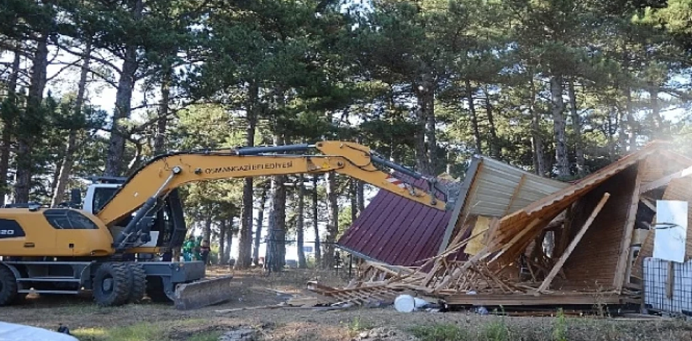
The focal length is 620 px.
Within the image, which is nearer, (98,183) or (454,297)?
(454,297)

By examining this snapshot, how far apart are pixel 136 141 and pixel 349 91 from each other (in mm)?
8037

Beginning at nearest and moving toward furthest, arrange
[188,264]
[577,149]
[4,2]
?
1. [188,264]
2. [4,2]
3. [577,149]

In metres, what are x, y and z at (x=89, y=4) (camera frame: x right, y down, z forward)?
(-8.59, -5.55, 21.02)

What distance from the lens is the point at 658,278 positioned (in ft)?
31.8

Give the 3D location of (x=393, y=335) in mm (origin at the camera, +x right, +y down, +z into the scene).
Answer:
(600, 2074, 7831)

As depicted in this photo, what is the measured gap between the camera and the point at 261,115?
2505 centimetres

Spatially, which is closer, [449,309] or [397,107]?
[449,309]

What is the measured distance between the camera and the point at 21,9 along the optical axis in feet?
61.9

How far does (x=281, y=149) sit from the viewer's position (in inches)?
549

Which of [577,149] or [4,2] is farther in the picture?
[577,149]

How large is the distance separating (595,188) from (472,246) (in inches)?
105

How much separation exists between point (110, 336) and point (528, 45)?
17.7 metres

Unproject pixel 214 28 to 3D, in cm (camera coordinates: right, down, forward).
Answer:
(-463, -500, 2201)

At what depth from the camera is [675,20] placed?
19.2m

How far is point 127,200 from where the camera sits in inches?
578

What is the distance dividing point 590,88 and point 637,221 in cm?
1351

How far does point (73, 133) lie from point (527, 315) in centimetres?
1951

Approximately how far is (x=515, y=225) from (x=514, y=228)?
12 centimetres

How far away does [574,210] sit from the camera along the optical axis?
1276 cm

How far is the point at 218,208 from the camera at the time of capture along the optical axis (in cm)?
4354

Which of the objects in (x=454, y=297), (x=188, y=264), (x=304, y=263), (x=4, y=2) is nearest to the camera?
(x=454, y=297)

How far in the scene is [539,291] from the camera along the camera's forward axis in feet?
33.9
